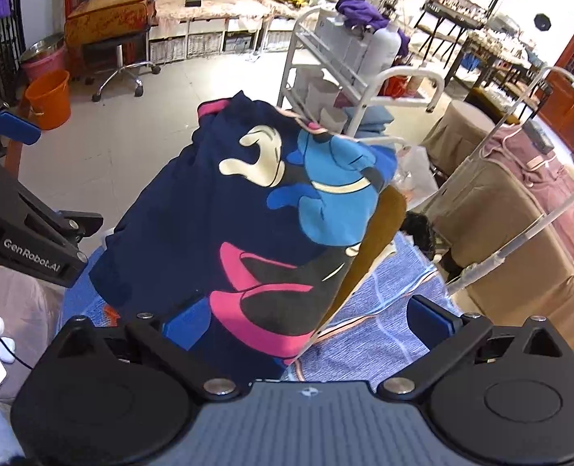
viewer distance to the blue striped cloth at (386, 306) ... 18.6 inches
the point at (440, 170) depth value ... 62.8 inches
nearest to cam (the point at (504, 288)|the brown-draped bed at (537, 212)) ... the brown-draped bed at (537, 212)
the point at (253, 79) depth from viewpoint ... 80.8 inches
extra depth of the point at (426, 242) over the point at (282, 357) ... 33.2 inches
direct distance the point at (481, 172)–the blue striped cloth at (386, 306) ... 35.7 inches
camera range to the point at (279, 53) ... 93.7 inches
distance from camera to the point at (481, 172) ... 40.7 inches
